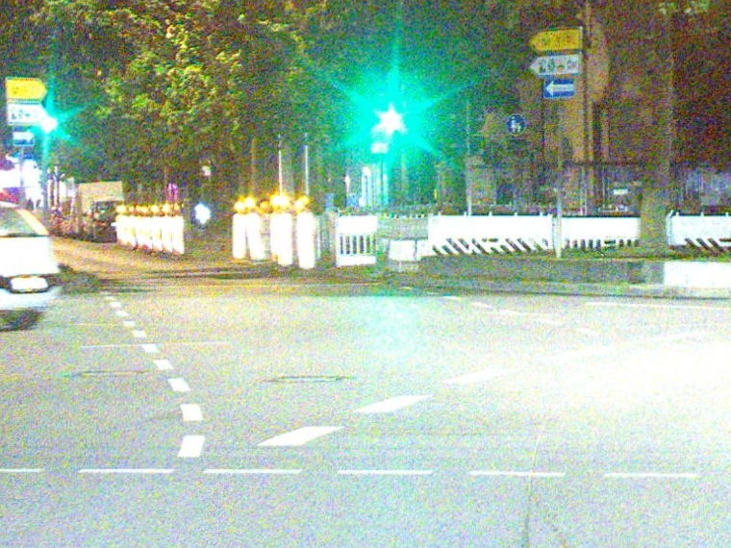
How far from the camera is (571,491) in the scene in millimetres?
16500

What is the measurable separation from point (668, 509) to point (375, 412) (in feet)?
22.3

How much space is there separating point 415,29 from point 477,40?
1254 mm

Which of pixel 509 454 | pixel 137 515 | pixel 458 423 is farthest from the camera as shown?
pixel 458 423

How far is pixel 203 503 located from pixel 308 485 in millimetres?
1074

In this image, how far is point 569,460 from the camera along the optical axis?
18137mm

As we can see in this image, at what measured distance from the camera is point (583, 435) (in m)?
19.9

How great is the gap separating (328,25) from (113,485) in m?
53.4

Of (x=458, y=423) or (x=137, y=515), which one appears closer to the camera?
(x=137, y=515)

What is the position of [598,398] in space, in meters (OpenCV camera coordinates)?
(1.64, 0.87, 23.10)

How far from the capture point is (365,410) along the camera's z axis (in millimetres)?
22382

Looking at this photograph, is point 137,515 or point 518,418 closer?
point 137,515

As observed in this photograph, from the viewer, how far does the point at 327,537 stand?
47.1ft

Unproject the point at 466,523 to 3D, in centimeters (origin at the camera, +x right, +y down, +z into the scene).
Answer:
(46, 112, 1496)

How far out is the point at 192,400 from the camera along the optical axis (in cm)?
2334

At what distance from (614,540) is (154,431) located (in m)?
6.65

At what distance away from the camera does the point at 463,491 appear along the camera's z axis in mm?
16451

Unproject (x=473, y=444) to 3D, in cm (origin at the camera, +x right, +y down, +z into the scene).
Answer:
(63, 99, 1920)

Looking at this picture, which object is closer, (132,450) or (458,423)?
(132,450)

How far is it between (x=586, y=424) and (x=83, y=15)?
46304mm

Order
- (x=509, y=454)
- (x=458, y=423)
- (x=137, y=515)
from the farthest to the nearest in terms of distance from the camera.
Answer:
(x=458, y=423), (x=509, y=454), (x=137, y=515)

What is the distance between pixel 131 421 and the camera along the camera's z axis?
21.4 meters

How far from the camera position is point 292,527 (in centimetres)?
1481
